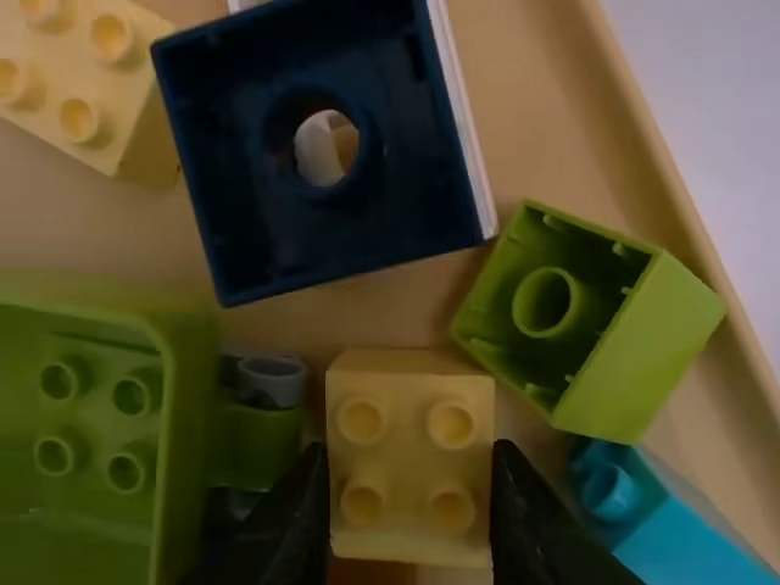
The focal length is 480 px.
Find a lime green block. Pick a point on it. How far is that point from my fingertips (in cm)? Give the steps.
Where the fingertips would meet: at (402, 469), depth ~ 9.5 cm
Lime green block: at (647, 354), depth ~ 8.1 cm
Ahead = object depth - fingertip depth = 8.1 - 9.5 = -1.4 cm
Right of the fingertips ~ 4.2 cm
Down from the fingertips ~ -2.5 cm
Straight-line distance = sqrt(ahead**2 + right**2 + down**2) = sqrt((-1.4)**2 + 4.2**2 + (-2.5)**2) = 5.1 cm
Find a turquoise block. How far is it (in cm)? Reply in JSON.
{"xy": [684, 523], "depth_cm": 7.5}
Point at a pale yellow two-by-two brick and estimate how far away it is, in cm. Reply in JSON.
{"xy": [410, 458], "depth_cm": 8.9}
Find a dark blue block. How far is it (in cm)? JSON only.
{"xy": [227, 184], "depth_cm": 6.6}
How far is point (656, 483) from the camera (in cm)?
7.8
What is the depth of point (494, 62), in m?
0.100
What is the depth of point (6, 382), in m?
0.095
